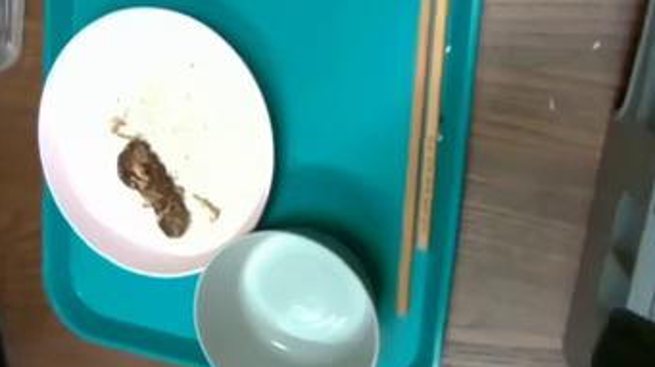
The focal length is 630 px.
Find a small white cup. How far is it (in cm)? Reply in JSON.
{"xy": [287, 319], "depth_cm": 42.7}
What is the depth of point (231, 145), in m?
0.417
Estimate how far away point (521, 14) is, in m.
0.360
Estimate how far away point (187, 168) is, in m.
0.425
